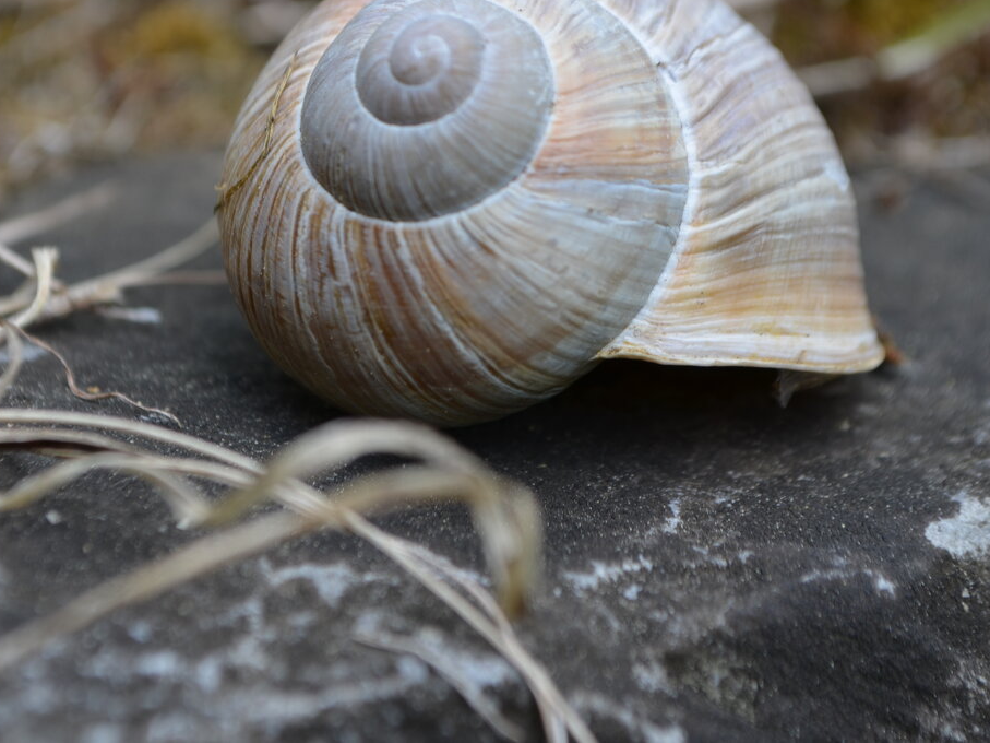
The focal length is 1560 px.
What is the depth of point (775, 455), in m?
0.104
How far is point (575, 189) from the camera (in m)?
0.093
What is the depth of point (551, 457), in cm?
10.1
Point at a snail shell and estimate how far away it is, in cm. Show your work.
Position in the image: (536, 191)
Endpoints: (227, 175), (850, 201)
Size in pixels = √((850 − 227)² + (201 − 175)²) = 624 px
Actual size ≈ 3.8 cm
Distance from the camera = focal length × actual size ÷ size in pixels = 1560 × 3.8 ÷ 624 = 9.5 cm
